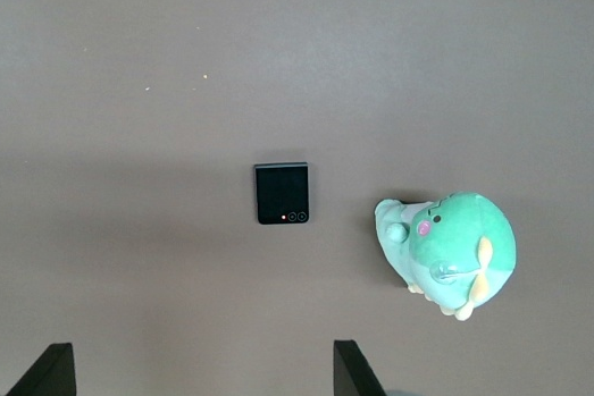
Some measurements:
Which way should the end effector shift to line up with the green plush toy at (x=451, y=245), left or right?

Right.

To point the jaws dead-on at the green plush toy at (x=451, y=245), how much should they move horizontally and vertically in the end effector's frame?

Right: 0.233 meters and down: 0.028 meters.

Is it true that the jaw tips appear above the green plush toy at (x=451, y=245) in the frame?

No.

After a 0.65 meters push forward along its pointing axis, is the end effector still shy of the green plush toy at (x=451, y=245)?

No.

